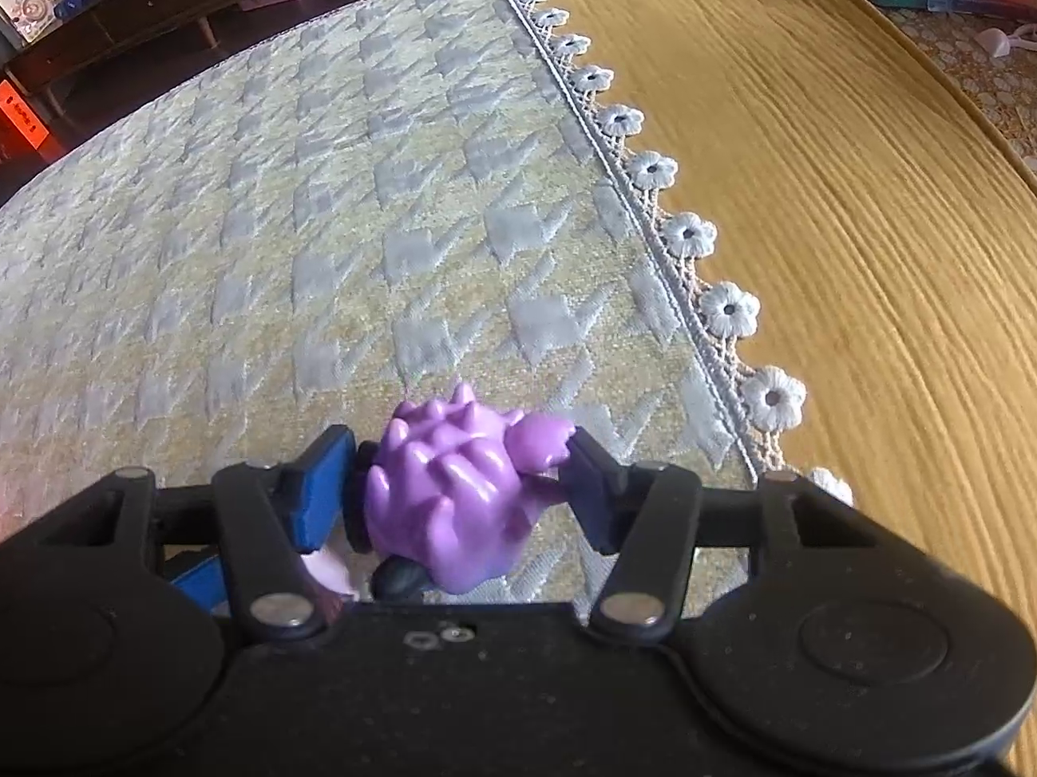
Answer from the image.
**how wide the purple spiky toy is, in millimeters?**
38 mm

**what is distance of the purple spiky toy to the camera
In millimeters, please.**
117 mm

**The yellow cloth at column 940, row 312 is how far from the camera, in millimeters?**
156 mm

